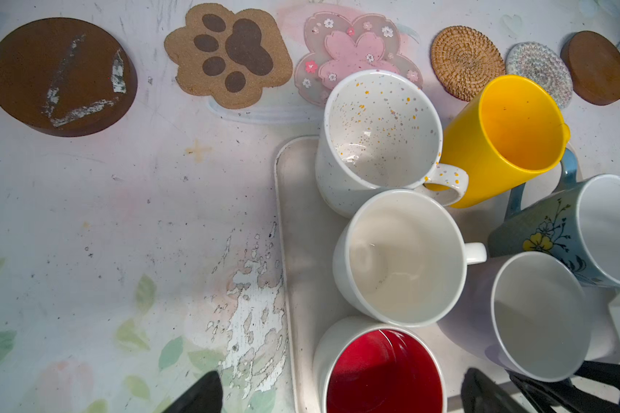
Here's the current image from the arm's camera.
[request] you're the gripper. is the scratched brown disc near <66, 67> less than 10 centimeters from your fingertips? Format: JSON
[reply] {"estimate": false}
